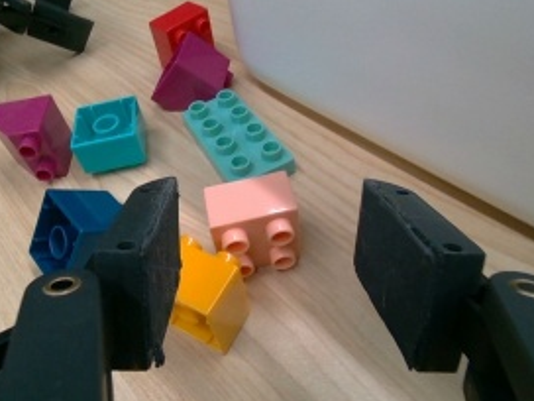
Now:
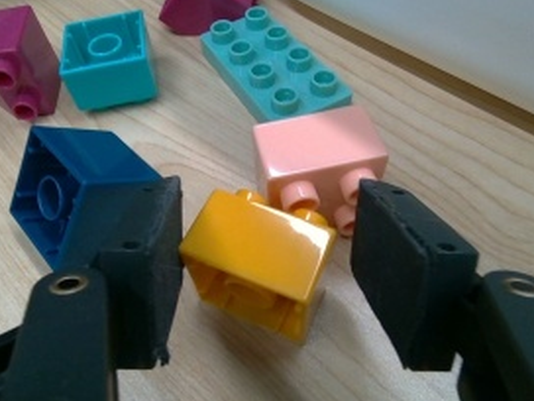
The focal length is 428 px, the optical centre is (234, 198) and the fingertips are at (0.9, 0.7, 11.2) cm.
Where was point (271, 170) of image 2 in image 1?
[213, 220]
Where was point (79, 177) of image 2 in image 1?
[78, 227]
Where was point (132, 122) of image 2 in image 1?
[126, 182]
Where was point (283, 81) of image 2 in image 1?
[240, 149]
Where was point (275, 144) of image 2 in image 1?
[218, 201]
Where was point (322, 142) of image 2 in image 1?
[253, 199]
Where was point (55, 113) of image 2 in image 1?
[68, 175]
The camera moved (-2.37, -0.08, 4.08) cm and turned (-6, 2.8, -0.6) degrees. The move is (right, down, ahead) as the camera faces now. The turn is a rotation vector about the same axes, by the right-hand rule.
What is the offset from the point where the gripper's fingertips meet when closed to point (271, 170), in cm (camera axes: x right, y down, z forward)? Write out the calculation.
In image 1: (213, 220)
Lens distortion: small
With the camera's turn undone = (213, 220) rotated by (6, -2.8, 0.6) degrees = (192, 175)
Parallax in x = 192 - 271 = -79 px
Pixels from centre = 192 - 234 = -42 px
Depth = (focal length * move right - pixels from centre * move ahead) / parallax = (428 * (-2.37) - (-42) * 4.08) / (-79) = (-1014.36 - (-171.36)) / (-79) = -843 / (-79) = 10.7 cm
Right of the camera = (x - centre x) * depth / focal length = (271 - 234) * 10.7 / 428 = 0.9 cm
Down from the camera = (y - centre y) * depth / focal length = (170 - 198) * 10.7 / 428 = -0.7 cm
Offset = (right, down, depth) - fingertips = (0.9, -0.7, 10.7) - (0.9, 0.7, 11.2) = (0.0, -1.4, -0.5) cm
Would closing now pinch that exact spot? maybe
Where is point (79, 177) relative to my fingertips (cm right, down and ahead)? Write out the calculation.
In image 1: (78, 227)
Lens distortion: small
With the camera's turn undone = (78, 227) rotated by (6, -2.8, 0.6) degrees = (54, 180)
Parallax in x = 54 - 79 = -25 px
Pixels from centre = 54 - 234 = -180 px
Depth = (focal length * move right - pixels from centre * move ahead) / parallax = (428 * (-2.37) - (-180) * 4.08) / (-25) = (-1014.36 - (-734.4)) / (-25) = -279.96 / (-25) = 11.2 cm
Right of the camera = (x - centre x) * depth / focal length = (79 - 234) * 11.2 / 428 = -4.1 cm
Down from the camera = (y - centre y) * depth / focal length = (177 - 198) * 11.2 / 428 = -0.5 cm
Offset = (right, down, depth) - fingertips = (-4.1, -0.5, 11.2) - (0.9, 0.7, 11.2) = (-5.0, -1.2, 0.0) cm
Would closing now pinch that exact spot? maybe
